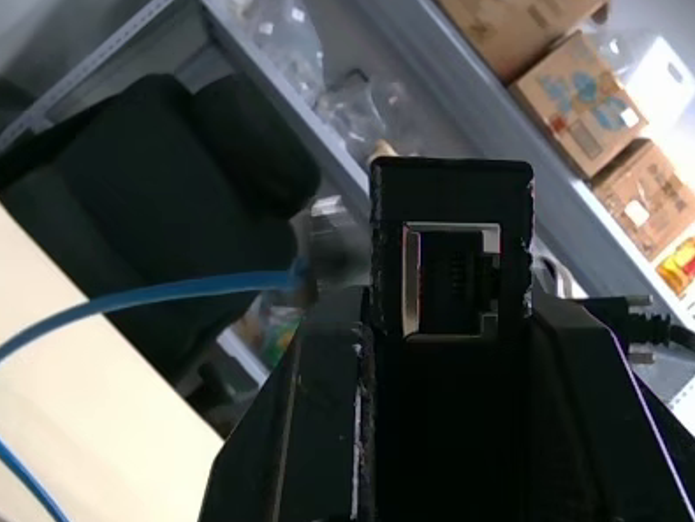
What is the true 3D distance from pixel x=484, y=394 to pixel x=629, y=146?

1342 millimetres

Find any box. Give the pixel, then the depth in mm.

x=447, y=355, 87 millimetres

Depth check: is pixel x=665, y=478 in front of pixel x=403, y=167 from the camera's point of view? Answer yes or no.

yes

